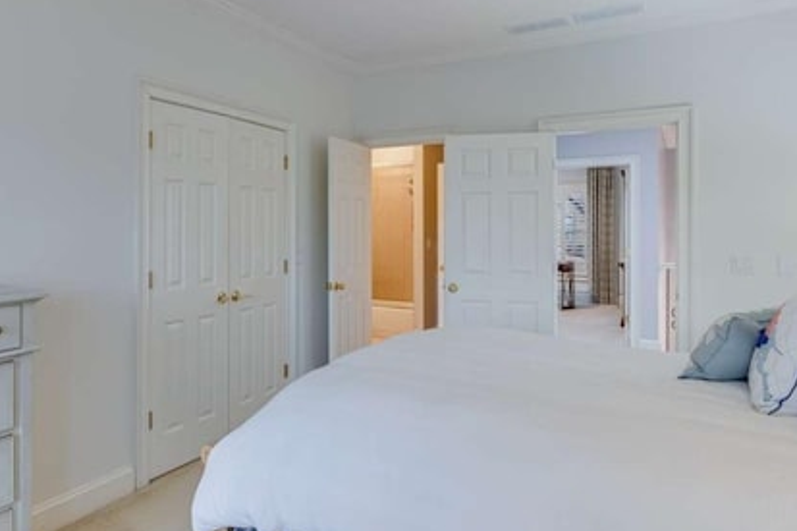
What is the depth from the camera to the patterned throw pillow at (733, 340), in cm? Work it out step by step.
Edges: (678, 376), (775, 309)
True span parallel to the image plane ≈ 39.9 cm
Span in pixels = √((775 − 678)² + (376 − 309)²) = 118 px
Focal length ≈ 550 px
Distance from the camera = focal length × true span ÷ span in pixels = 550 × 39.9 ÷ 118 = 186.0 cm
